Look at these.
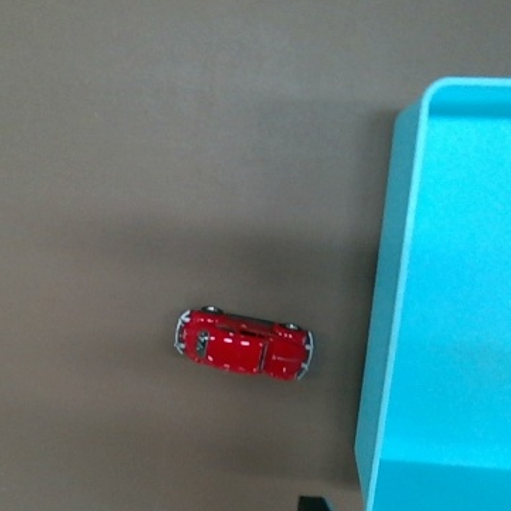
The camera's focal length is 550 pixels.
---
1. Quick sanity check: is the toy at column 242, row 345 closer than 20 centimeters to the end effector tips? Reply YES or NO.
NO
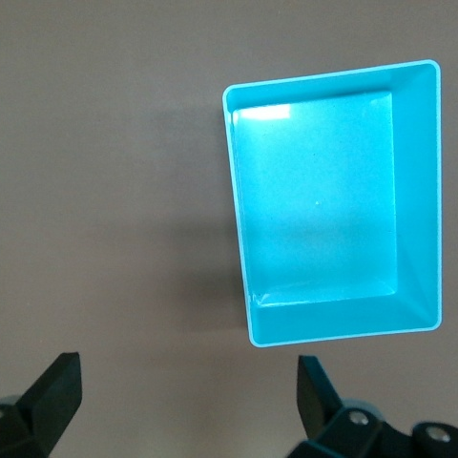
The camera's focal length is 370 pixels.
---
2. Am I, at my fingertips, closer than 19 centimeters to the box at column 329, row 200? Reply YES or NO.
NO
